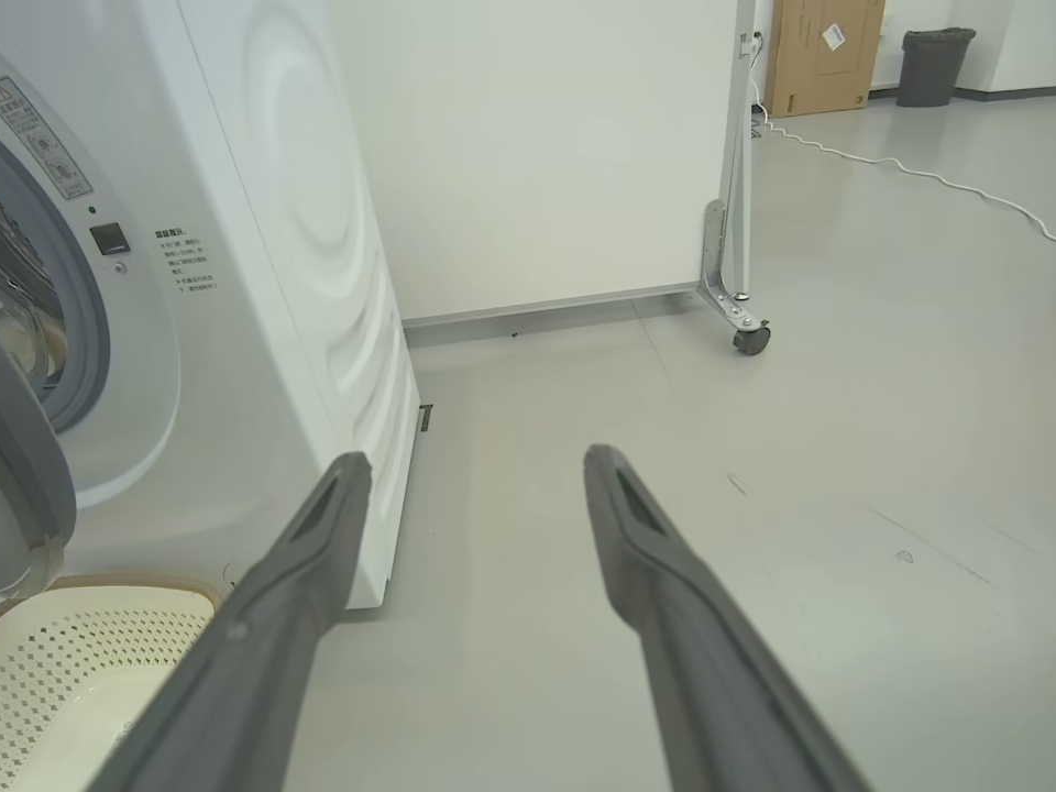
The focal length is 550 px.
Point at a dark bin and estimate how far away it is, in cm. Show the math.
Pixel: (933, 47)
Endpoints: (903, 63), (959, 70)
Span in the image = √((959 − 903)² + (70 − 63)²) = 56 px
Real span ≈ 24.4 cm
Depth = focal length × real span ÷ span in the image = 550 × 24.4 ÷ 56 = 239.6 cm
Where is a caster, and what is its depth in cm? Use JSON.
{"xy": [751, 339], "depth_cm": 96.3}
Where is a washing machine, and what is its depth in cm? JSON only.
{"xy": [91, 348], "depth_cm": 44.4}
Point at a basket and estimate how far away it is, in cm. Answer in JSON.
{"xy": [53, 689], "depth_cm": 59.1}
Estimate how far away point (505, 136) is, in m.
0.926
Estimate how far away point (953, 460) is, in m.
0.699
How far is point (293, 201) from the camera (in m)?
0.485
